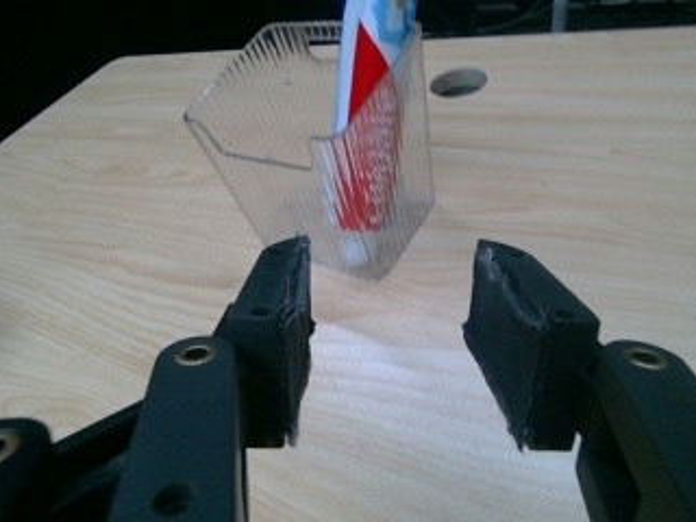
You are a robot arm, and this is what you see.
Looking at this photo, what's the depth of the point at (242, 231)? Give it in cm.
35 cm

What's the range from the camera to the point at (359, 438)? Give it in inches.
9 in

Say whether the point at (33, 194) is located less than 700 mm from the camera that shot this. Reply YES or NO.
YES

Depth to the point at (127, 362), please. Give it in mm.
291 mm

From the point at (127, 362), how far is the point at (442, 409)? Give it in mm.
194 mm

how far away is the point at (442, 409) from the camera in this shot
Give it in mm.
221 mm

